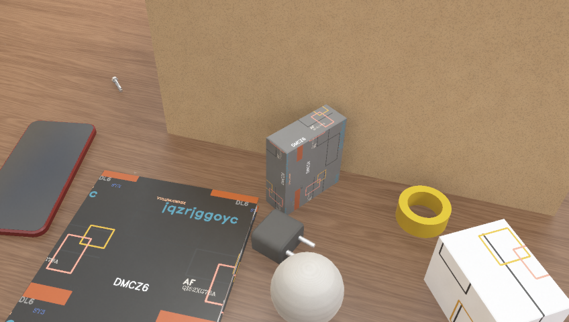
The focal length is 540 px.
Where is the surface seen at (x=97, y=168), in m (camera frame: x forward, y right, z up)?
(0.542, -0.189, -0.008)

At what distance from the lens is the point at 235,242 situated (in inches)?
18.24

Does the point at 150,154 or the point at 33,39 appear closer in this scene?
the point at 150,154

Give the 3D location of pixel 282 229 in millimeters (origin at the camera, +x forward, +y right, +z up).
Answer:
(459, -1, -59)

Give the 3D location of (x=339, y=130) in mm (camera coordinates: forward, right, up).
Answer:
(482, 49, 27)

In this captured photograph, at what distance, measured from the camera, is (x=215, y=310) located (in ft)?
1.364

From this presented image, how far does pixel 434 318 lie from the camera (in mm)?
429

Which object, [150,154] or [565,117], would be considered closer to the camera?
[565,117]

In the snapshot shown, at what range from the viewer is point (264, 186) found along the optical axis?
0.530m

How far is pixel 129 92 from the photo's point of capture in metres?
0.634

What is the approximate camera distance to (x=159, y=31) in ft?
1.619

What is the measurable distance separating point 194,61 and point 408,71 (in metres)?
0.198

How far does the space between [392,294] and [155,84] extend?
37.8cm

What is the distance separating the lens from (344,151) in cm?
53.0

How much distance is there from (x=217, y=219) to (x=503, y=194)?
271 mm

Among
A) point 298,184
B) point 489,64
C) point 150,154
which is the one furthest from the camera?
point 150,154

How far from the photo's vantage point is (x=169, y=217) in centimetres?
48.2

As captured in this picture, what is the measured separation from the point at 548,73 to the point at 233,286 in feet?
0.995

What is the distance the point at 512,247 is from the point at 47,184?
16.43 inches

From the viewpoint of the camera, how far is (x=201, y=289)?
1.407 ft

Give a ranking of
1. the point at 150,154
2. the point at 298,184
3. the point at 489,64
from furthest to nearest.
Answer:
1. the point at 150,154
2. the point at 298,184
3. the point at 489,64

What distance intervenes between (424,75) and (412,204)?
13.2cm
